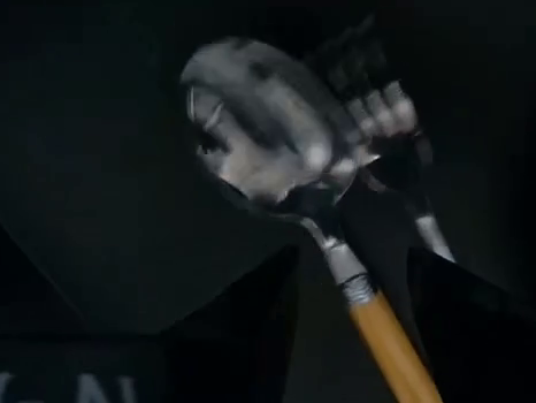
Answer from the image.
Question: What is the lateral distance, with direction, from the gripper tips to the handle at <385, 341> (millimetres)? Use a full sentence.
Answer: The lateral move that lines the hand up with the handle at <385, 341> is 13 millimeters right.

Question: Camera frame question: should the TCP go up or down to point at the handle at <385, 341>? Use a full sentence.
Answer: To face the handle at <385, 341> head-on, the arm should shift in its camera frame down.

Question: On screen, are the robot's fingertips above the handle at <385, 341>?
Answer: Yes.

